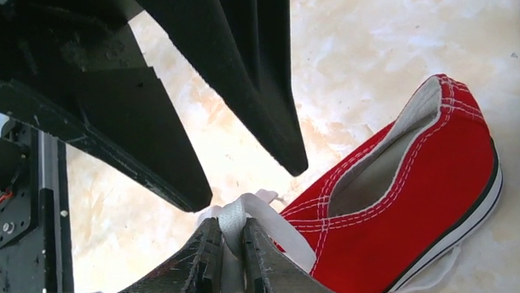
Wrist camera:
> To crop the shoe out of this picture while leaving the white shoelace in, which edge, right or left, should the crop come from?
right
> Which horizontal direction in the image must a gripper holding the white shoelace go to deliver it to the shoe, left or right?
right
